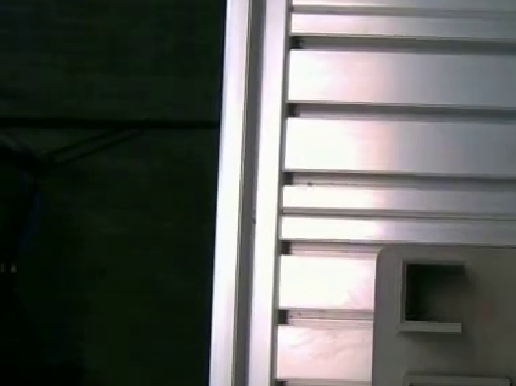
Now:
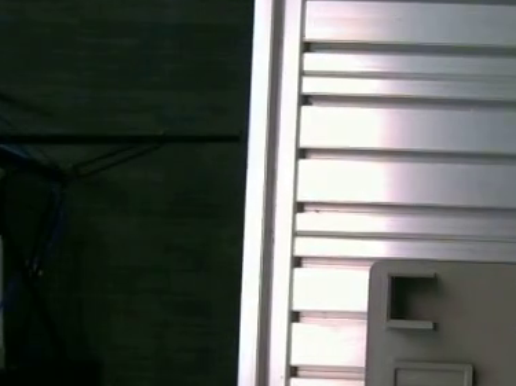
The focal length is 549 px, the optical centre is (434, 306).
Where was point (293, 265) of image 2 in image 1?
[279, 252]
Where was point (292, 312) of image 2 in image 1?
[278, 311]
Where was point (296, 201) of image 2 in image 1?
[283, 170]
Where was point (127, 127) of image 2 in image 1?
[109, 113]
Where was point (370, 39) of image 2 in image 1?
out of view
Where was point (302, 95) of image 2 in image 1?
[290, 36]
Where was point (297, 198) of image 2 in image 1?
[285, 167]
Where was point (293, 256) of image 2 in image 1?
[279, 240]
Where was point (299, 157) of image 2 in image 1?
[287, 115]
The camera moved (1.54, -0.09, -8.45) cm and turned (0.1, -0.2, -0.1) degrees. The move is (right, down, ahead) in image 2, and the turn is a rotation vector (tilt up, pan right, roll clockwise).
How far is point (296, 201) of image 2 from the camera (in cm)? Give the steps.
In image 1: (283, 170)
Lens distortion: small
With the camera's turn undone = (283, 170) rotated by (-0.1, 0.2, 0.1) degrees = (285, 171)
Shift in y = 171 − 201 = -30 px
Pixels from centre = 171 − 306 = -135 px
Depth = (focal length × move down − pixels from centre × move ahead) / shift = (549 × (-0.09) − (-135) × (-8.45)) / (-30) = (-49.41 − 1140.75) / (-30) = -1190.16 / (-30) = 39.7 cm
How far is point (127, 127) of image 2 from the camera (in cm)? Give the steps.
In image 1: (109, 113)
Lens distortion: too large to triangulate
Depth by eye ≈ 127.8 cm
